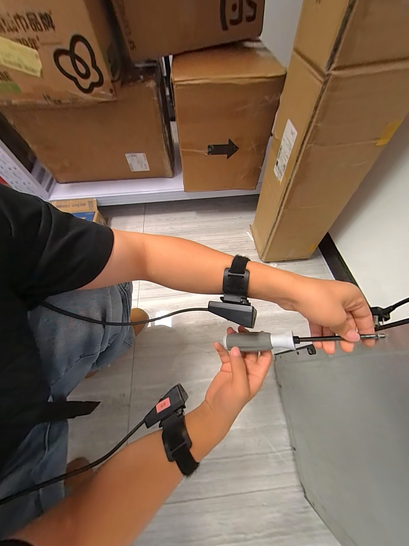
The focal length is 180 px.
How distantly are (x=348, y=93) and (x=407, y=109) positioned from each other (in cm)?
13.8

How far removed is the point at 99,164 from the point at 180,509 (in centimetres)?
112.7

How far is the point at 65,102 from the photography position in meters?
0.51

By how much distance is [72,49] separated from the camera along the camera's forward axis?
43.8 cm

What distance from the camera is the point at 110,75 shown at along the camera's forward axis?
19.27 inches

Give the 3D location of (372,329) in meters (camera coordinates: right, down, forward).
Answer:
(0.216, 0.073, 0.233)

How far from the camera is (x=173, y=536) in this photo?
0.42 m

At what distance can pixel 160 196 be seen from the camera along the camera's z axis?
0.81 m

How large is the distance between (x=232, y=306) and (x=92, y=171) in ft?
2.81

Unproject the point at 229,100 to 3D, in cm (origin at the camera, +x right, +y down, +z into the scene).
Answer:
(8.2, -56.0, 58.8)

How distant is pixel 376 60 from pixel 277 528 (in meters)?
0.96

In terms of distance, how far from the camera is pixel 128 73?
63.5cm

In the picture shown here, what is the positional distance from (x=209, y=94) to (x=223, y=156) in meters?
0.17

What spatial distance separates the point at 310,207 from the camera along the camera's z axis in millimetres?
529

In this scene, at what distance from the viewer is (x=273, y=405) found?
53.4 centimetres

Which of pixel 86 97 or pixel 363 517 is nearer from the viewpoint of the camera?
pixel 363 517

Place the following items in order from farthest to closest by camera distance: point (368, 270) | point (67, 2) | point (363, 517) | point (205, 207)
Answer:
point (205, 207), point (368, 270), point (67, 2), point (363, 517)

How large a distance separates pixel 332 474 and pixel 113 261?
0.53m

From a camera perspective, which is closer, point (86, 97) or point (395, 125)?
point (395, 125)

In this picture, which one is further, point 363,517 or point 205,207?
point 205,207

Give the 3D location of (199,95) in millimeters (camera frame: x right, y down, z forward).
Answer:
(-15, -557, 569)

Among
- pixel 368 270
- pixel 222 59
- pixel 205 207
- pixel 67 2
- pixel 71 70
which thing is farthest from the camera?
pixel 205 207

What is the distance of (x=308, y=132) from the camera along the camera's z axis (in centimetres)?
37.1
